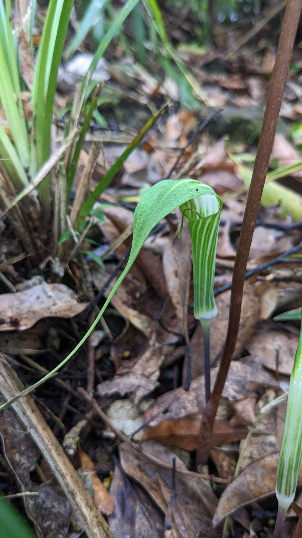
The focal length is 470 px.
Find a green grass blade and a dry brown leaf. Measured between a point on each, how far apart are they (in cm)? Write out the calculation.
Green grass blade: pixel (117, 165), depth ~ 30.0 cm
Dry brown leaf: pixel (194, 397), depth ~ 29.2 cm
Difference across the image ~ 15.3 cm
Depth difference = 30.0 - 29.2 = 0.8 cm
Straight-line distance = sqrt(difference across the image**2 + depth difference**2) = sqrt(15.3**2 + 0.8**2) = 15.3 cm
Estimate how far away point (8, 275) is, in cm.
29.6
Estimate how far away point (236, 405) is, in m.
0.291
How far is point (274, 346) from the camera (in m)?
0.324
